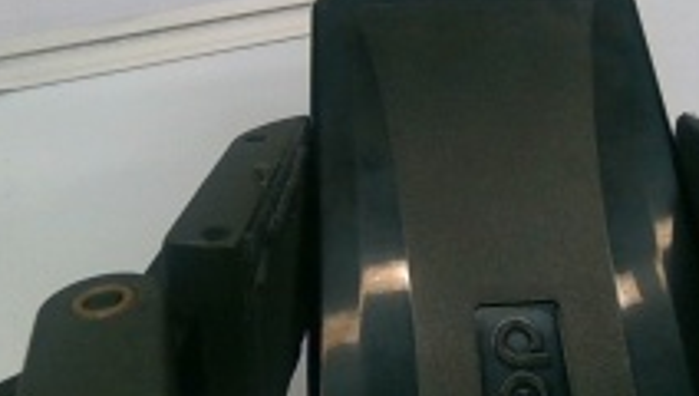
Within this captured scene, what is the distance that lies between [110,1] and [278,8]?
0.06 m

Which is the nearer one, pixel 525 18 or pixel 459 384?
pixel 459 384

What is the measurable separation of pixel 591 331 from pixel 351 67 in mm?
44

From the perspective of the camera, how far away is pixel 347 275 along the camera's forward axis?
8.1 centimetres

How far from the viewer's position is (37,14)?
214 mm

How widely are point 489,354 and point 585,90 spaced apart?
0.04 metres

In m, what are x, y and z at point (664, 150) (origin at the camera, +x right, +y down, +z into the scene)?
(0.039, -0.006, 0.085)

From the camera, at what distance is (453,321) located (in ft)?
0.25

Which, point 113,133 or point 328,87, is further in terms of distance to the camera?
point 113,133

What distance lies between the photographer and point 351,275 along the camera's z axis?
8.1 cm

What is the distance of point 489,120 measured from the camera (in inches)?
3.46

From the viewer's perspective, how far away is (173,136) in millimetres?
181

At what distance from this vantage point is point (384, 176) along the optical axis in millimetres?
86

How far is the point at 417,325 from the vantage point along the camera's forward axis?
3.05 inches

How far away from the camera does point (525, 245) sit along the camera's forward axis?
0.08m

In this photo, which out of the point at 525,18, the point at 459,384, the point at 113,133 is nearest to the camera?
the point at 459,384

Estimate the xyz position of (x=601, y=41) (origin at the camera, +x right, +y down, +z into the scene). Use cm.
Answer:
(3.4, -2.1, 9.2)

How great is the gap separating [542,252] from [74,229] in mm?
123

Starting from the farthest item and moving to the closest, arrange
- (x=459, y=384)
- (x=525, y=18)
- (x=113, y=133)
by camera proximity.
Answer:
(x=113, y=133)
(x=525, y=18)
(x=459, y=384)

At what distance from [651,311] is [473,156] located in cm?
2.7

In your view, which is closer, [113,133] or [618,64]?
[618,64]

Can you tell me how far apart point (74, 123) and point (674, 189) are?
0.15m

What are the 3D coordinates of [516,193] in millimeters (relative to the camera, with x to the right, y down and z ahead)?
(20, -1, 84)
